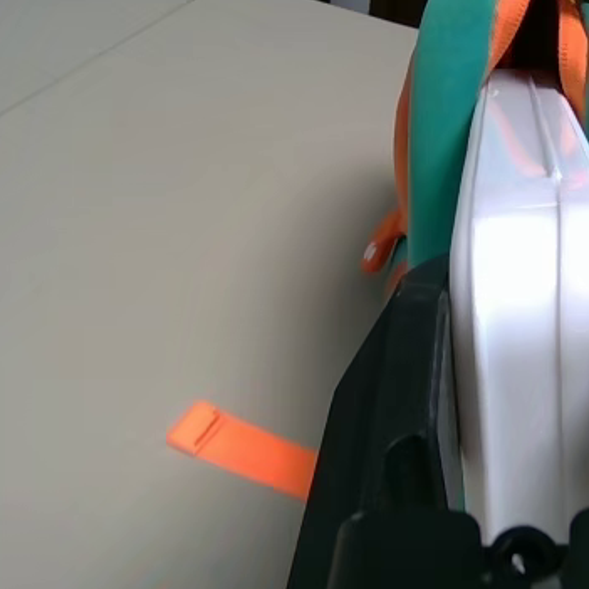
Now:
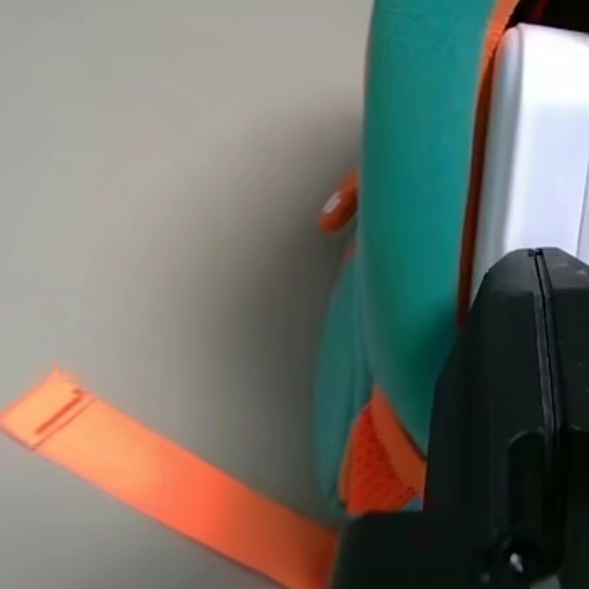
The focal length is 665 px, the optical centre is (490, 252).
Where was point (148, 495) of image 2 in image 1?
[278, 478]
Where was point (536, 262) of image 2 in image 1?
moved
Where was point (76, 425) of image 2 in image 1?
[219, 436]
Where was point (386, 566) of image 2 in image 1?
on the gripper
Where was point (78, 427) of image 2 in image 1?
[220, 437]
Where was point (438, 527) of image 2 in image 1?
on the gripper
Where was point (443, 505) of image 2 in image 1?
on the gripper
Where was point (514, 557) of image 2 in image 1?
on the gripper
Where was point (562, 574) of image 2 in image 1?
on the gripper
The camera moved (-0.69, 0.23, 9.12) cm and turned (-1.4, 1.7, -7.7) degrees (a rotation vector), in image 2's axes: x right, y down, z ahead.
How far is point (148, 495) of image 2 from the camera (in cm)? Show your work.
Same point in image 1: (278, 478)
Lens distortion: small
With the camera's turn undone = (278, 478) rotated by (1.4, -1.7, 7.7) degrees = (230, 431)
Parallax in x = 230 - 148 = 82 px
Pixels from centre = 230 - 490 = -260 px
Depth = (focal length * move right - pixels from centre * move ahead) / parallax = (665 * (-0.69) - (-260) * 9.12) / 82 = (-458.85 - (-2371.2)) / 82 = 1912.35 / 82 = 23.3 cm
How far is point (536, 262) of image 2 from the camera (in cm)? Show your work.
Same point in image 1: it moved, so can't triangulate
Estimated depth: about 10.6 cm
